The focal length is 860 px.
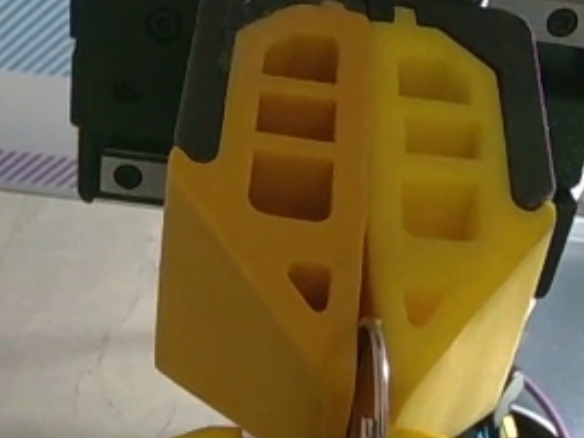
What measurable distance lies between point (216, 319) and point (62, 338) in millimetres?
553

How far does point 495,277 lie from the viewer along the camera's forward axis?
102 millimetres

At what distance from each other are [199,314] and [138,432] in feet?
1.61

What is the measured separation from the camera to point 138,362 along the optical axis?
2.037ft

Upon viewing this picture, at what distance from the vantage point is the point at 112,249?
71.4 centimetres

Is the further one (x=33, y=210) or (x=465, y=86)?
(x=33, y=210)

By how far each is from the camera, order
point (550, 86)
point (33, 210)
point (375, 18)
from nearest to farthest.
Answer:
1. point (375, 18)
2. point (550, 86)
3. point (33, 210)

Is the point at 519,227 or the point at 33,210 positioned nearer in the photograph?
the point at 519,227

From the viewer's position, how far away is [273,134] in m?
0.12

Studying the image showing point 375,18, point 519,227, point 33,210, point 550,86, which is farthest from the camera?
point 33,210

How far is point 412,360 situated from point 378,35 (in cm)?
5.3

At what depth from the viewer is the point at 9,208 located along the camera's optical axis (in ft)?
2.43

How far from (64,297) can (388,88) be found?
22.88 inches

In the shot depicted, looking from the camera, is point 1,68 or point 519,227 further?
point 1,68

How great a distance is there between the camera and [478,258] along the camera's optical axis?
0.10m

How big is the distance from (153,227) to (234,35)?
634mm

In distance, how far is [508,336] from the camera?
0.11 meters

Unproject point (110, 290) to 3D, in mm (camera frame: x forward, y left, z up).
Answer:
(675, 142, -55)

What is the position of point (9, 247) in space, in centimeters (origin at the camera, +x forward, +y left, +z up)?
(70.3, 23.0, -2.2)

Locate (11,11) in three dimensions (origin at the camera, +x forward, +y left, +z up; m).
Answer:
(0.748, 0.248, 0.184)

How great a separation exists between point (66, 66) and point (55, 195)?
119 millimetres

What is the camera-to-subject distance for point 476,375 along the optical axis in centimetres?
10.6

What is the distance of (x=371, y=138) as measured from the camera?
112mm
